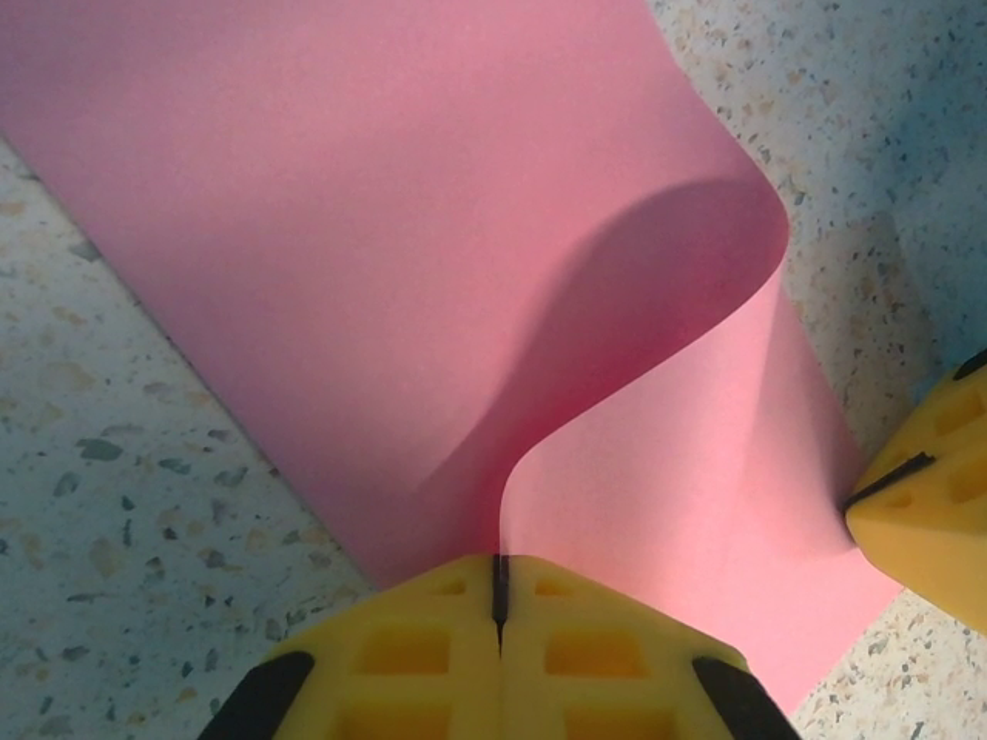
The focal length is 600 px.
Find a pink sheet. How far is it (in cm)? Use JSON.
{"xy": [454, 242], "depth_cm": 9.5}
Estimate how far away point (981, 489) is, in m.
0.103
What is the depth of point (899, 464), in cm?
12.2
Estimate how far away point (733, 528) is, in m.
0.119
